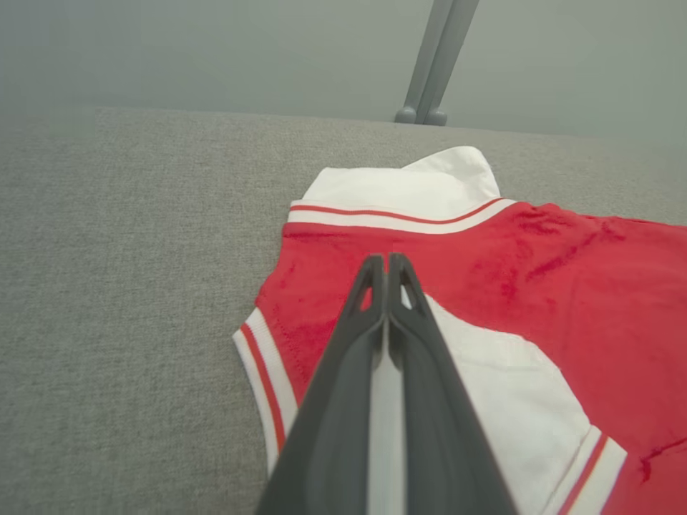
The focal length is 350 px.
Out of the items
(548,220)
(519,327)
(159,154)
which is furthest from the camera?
(159,154)

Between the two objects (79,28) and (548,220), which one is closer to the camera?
(548,220)

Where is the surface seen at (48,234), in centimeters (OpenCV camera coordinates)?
(-15.5, -1.2, 19.1)

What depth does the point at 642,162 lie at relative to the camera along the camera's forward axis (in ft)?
1.242

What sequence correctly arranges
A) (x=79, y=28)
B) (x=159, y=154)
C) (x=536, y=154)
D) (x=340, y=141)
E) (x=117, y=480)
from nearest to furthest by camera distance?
(x=117, y=480) < (x=159, y=154) < (x=340, y=141) < (x=536, y=154) < (x=79, y=28)

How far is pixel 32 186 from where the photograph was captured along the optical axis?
0.211m

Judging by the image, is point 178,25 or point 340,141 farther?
point 178,25

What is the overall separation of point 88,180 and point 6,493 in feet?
0.544

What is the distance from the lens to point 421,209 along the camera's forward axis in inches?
8.85

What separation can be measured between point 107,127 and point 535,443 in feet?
1.078

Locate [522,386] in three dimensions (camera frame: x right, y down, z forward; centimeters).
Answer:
(8.3, 6.0, 15.6)

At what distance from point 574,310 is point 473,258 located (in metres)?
0.069

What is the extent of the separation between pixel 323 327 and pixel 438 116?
607 mm

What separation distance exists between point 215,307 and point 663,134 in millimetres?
1085

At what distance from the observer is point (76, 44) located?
1.543ft

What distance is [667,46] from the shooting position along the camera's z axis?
59.5cm

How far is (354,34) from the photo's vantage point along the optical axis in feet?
1.704

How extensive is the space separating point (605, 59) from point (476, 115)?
25.9 centimetres

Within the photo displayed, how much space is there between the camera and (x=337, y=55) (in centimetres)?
54.0

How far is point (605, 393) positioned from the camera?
16.9 cm

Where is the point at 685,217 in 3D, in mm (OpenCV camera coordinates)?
(328, -38, 302)

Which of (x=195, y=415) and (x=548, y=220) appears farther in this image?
(x=548, y=220)

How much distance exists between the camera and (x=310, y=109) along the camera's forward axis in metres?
0.603
